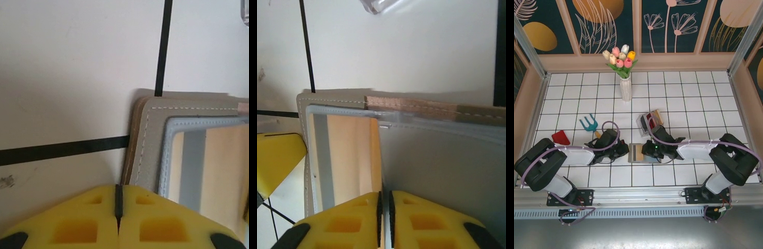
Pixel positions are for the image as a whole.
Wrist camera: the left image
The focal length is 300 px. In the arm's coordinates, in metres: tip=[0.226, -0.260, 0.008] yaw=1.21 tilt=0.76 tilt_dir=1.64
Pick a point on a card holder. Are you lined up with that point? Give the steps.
Card holder: pixel (147, 143)
Spot straight below the gripper: (114, 197)
Gap right in the image ≈ 0.011 m
Gap up in the image ≈ 0.017 m
Image right, in the arm's axes = (cos(yaw), sin(yaw)) = (cos(1.21), sin(1.21)) = (0.353, 0.936)
Image up, in the arm's axes = (-sin(yaw), cos(yaw)) = (-0.936, 0.353)
Move = gap right × image right + gap up × image up = 0.011 × (0.353, 0.936) + 0.017 × (-0.936, 0.353) = (-0.012, 0.016) m
Goal = tip + move = (0.226, -0.260) + (-0.012, 0.016) = (0.214, -0.244) m
Length of the move = √((-0.012)² + 0.016²) = 0.02000 m
Lined up (within 0.02 m)? 0.02000 ≥ 0.02, so no
